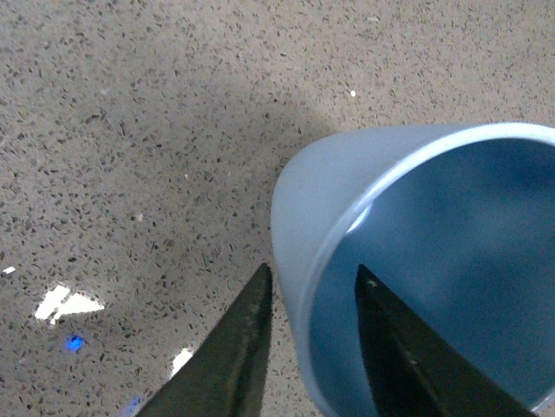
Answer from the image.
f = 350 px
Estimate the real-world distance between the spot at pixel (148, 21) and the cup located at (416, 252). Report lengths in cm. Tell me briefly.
Around 15.8 centimeters, point to point.
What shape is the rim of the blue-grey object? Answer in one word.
Round
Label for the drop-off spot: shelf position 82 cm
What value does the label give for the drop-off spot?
The label gives 82 cm for the drop-off spot.
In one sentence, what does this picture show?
Dark gripper fingers are positioned around the rim of a blue-grey, cup-like object on a speckled surface.
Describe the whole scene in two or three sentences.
A smooth blue-grey cup or bowl with a pale rim sits on a speckled grey-brown surface, partly cut off by the right edge of the photo. Two dark, blurry gripper fingers reach up from the bottom, one on each side of the rim. A few bright white and blue spots of light show on the surface at the lower left.
